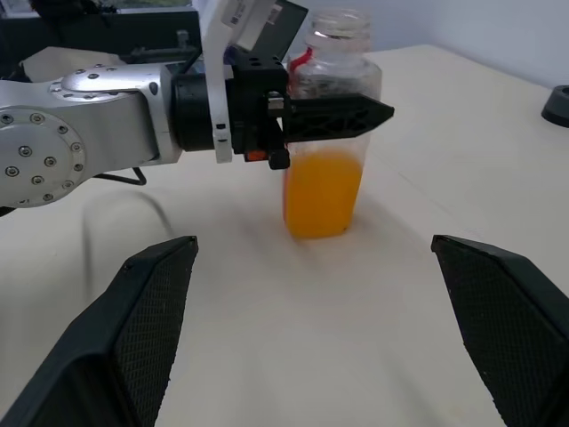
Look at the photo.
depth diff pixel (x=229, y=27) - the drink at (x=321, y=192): -8.7 centimetres
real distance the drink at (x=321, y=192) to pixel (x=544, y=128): 37.2 centimetres
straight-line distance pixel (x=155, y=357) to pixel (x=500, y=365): 7.1 centimetres
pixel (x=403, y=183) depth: 34.9 centimetres
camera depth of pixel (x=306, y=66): 20.7 centimetres
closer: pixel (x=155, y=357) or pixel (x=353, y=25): pixel (x=155, y=357)
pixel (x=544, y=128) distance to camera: 44.6 centimetres
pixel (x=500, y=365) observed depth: 7.2 centimetres
